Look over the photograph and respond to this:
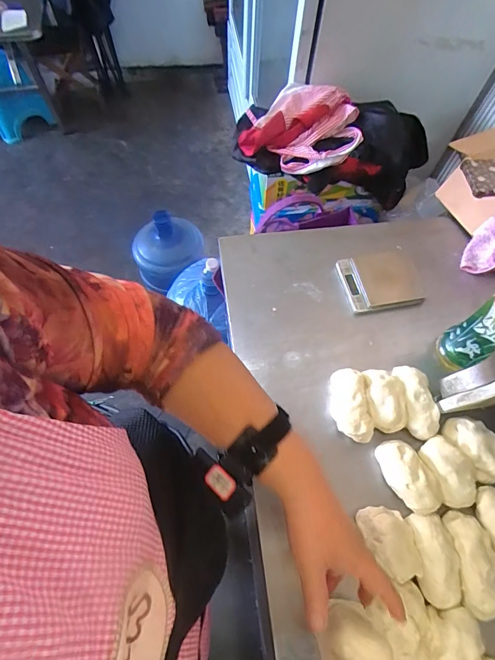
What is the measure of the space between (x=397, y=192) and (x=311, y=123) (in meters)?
0.301

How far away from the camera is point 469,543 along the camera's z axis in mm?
431

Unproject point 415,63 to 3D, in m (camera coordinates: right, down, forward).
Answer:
(0.434, -0.689, 0.936)

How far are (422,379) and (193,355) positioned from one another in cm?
36.0

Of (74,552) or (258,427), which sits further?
(258,427)

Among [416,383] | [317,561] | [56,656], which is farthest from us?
[416,383]

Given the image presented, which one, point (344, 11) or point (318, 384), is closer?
point (318, 384)

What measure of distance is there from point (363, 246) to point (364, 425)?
32.6 cm

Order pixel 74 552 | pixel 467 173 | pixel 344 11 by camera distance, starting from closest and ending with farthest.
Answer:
1. pixel 74 552
2. pixel 467 173
3. pixel 344 11

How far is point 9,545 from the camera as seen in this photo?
173mm

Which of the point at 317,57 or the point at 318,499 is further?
the point at 317,57

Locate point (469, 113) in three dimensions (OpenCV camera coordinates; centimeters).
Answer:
(65.2, -63.8, 106.6)

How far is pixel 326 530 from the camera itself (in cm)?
31.6

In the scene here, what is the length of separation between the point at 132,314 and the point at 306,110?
2.813 feet

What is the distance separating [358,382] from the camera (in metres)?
0.505

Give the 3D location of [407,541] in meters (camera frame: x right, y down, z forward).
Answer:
(0.185, 0.245, 0.420)

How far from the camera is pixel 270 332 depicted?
1.896 feet

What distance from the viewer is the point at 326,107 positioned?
868 mm

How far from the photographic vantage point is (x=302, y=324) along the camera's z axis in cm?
59.0

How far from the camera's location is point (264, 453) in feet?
1.064

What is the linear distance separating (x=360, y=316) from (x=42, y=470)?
510mm

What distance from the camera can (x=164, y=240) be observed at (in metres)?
1.164

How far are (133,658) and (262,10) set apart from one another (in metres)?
2.154
